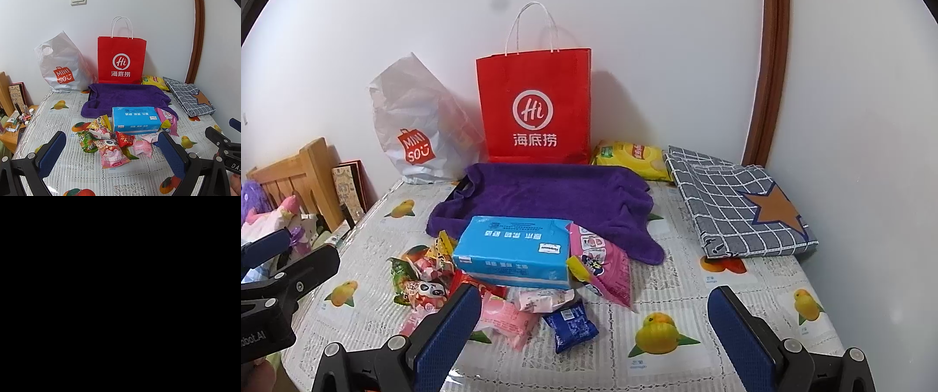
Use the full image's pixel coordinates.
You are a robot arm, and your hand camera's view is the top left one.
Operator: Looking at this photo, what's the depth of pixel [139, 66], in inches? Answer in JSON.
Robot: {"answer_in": 21.0}
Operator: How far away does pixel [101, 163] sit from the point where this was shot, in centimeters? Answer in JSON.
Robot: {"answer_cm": 25.4}
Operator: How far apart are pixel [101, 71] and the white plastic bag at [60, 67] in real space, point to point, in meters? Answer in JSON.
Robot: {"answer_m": 0.206}
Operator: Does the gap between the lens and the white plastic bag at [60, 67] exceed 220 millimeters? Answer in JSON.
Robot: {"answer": true}
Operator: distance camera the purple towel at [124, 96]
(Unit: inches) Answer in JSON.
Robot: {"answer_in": 21.2}
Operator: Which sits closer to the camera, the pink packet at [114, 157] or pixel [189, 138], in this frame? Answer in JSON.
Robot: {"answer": "pink packet at [114, 157]"}
